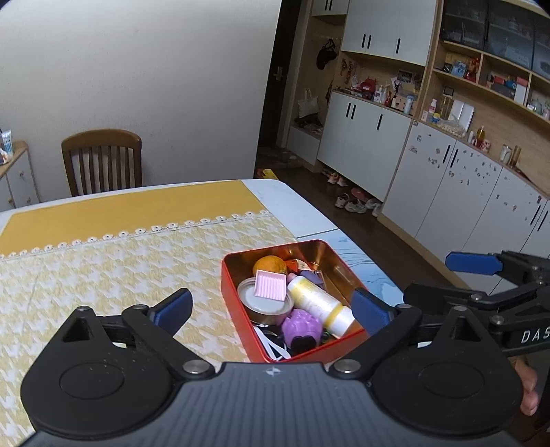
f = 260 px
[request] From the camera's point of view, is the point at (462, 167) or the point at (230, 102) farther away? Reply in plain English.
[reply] Comparing the point at (230, 102) with the point at (462, 167), the object at greater depth is the point at (462, 167).
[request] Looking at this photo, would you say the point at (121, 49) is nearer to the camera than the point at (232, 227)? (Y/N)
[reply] N
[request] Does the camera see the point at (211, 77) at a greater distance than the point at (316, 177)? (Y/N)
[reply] N
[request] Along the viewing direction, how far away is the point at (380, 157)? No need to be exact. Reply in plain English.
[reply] Seen from the camera, the point at (380, 157) lies at a depth of 2.1 meters.
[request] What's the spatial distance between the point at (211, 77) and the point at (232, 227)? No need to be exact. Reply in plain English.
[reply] A straight line from the point at (211, 77) to the point at (232, 227) would be 1.0 meters long.
